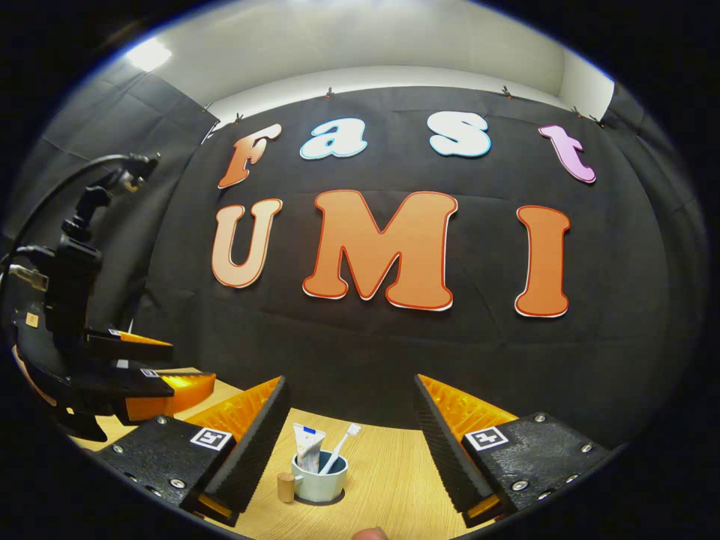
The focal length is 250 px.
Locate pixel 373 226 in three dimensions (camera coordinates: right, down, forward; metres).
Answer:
(0.031, -0.115, 0.556)

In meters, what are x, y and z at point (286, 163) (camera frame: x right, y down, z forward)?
(-0.241, -0.403, 0.697)

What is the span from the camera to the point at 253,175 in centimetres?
73.0

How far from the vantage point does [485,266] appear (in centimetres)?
47.4

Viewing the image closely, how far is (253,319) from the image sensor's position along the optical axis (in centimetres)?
60.8

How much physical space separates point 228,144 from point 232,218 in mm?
506

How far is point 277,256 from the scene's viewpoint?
0.63 meters

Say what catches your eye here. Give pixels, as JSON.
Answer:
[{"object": "pale green ceramic cup", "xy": [319, 480]}]

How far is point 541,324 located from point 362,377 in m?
0.44

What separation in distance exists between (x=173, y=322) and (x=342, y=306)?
684 mm

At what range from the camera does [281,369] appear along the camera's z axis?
557mm

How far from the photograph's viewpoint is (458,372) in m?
0.45

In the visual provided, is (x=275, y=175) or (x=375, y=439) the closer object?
(x=375, y=439)

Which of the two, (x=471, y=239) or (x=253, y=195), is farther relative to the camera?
(x=253, y=195)

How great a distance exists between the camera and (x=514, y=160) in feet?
1.63

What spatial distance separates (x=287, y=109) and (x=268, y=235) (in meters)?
0.70

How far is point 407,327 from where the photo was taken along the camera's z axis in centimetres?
49.9

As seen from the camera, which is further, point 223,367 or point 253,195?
point 253,195
